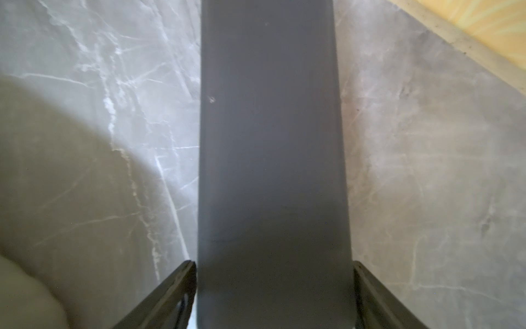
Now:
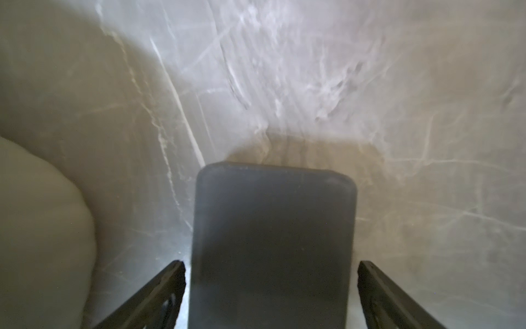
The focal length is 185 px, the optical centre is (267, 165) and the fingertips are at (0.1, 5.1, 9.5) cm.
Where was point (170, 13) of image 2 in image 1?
[177, 134]
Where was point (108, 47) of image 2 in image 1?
[114, 162]
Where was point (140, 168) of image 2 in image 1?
[130, 283]
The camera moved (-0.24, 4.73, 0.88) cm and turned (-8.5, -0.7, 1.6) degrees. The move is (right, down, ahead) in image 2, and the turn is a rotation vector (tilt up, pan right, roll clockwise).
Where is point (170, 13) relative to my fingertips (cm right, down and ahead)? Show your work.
In image 1: (177, 134)
Lens distortion: small
Without the rotation = (177, 134) rotated by (8.5, 0.7, -1.6) degrees = (175, 108)
Shift in y = 108 - 13 = 95 px
Pixels from centre = 108 - 165 = -57 px
Depth = (focal length * move down - pixels from centre * move ahead) / shift = (185 * 4.73 - (-57) * 0.88) / 95 = (875.05 - (-50.16)) / 95 = 925.21 / 95 = 9.7 cm
Right of the camera ~ -5.2 cm
Down from the camera ~ -7.5 cm
From the fingertips = (right, down, depth) - fingertips = (-5.2, -7.5, 9.7) - (0.1, 5.1, 9.5) = (-5.3, -12.6, 0.2) cm
Is that point where the fingertips would close? no
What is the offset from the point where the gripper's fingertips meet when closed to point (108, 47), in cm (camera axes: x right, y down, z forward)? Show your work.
In image 1: (114, 162)
Lens distortion: small, but non-square pixels can throw off triangulation
Depth by eye ~ 10.7 cm
Right of the camera ~ -9.3 cm
Down from the camera ~ -6.3 cm
From the fingertips = (right, down, depth) - fingertips = (-9.3, -6.3, 10.7) - (0.1, 5.1, 9.5) = (-9.4, -11.4, 1.2) cm
Is that point where the fingertips would close? no
